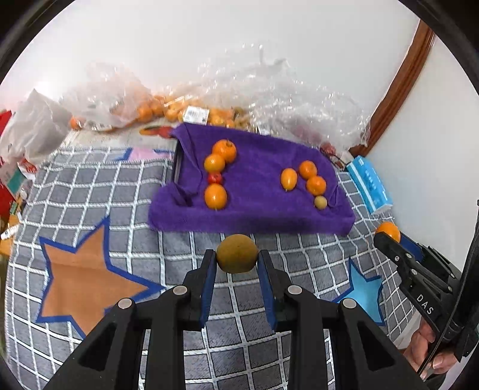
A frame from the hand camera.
If x were measured leftward from the right edge, which of the orange star and the image centre would have the higher x, the object or the centre?

The object

If I add a logo on one half, which half makes it overlap the orange star, left or right?

Left

